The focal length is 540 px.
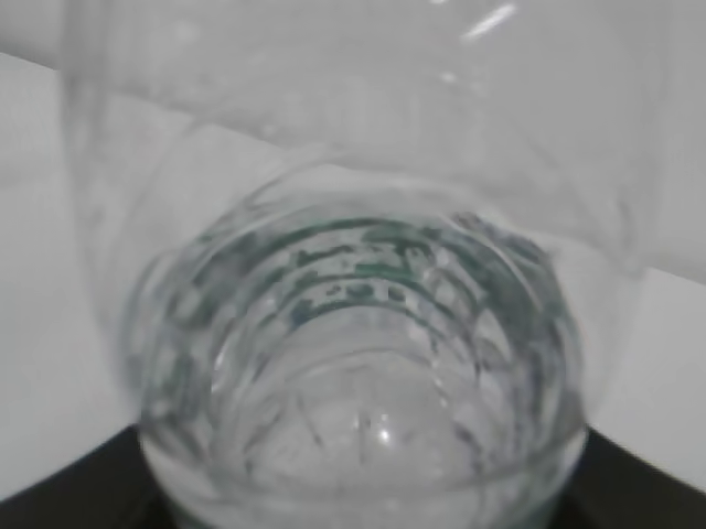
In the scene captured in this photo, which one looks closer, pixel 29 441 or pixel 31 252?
pixel 29 441

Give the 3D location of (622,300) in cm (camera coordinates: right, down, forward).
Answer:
(16.4, 3.4, 33.4)

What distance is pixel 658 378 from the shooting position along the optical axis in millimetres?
279

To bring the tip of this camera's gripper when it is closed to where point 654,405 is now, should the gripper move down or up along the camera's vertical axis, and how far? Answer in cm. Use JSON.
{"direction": "down", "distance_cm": 5.2}

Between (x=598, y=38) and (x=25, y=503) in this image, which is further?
(x=598, y=38)

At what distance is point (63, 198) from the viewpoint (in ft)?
1.280

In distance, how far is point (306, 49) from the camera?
1.439 feet

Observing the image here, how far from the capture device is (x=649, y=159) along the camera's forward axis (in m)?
0.359

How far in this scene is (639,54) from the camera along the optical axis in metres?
0.335

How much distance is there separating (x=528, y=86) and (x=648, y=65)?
7.3 cm

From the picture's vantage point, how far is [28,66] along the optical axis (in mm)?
656

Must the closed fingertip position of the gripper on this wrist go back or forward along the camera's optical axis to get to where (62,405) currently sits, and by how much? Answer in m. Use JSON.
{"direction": "forward", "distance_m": 0.115}

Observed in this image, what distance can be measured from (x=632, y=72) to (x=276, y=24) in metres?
0.268

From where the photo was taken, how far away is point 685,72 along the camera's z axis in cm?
32.6

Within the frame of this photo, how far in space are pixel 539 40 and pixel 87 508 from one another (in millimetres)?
378

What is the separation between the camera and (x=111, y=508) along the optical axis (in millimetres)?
62

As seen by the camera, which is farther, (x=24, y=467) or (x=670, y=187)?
(x=670, y=187)

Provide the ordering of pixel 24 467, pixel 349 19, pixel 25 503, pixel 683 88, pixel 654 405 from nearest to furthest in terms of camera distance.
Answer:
pixel 25 503 → pixel 24 467 → pixel 654 405 → pixel 683 88 → pixel 349 19

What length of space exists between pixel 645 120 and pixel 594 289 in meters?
0.114

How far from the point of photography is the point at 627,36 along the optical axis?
0.335 meters

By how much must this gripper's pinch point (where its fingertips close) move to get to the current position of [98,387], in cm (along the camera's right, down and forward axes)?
(-11.5, 3.9, 12.5)

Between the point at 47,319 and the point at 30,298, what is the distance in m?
0.023

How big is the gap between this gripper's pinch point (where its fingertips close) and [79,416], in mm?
167

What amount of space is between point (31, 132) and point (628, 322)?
502 mm

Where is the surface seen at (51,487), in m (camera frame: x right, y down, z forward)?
(-0.037, 0.030, 0.066)

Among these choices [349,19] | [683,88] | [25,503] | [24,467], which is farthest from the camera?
[349,19]

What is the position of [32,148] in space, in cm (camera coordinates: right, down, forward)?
(-27.3, -8.2, 46.2)
